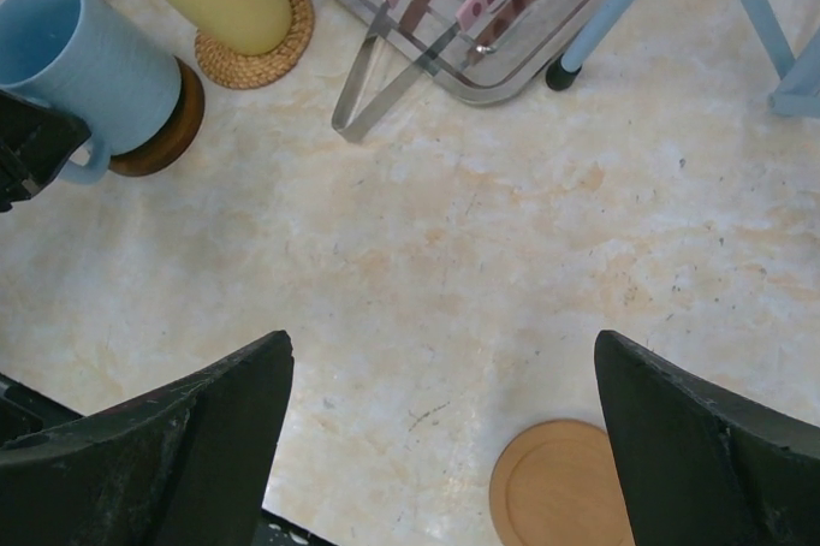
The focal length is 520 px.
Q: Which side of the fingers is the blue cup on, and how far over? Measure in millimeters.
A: Left: 246 millimeters.
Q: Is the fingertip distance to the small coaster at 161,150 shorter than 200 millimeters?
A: No.
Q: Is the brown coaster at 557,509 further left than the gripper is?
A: No.
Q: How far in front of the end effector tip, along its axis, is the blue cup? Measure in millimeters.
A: 237 millimeters.
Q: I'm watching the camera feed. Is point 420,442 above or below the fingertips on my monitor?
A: Below.
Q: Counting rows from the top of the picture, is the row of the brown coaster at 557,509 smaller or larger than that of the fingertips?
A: Larger.
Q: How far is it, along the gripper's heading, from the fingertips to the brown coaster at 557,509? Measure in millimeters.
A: 7 millimeters.
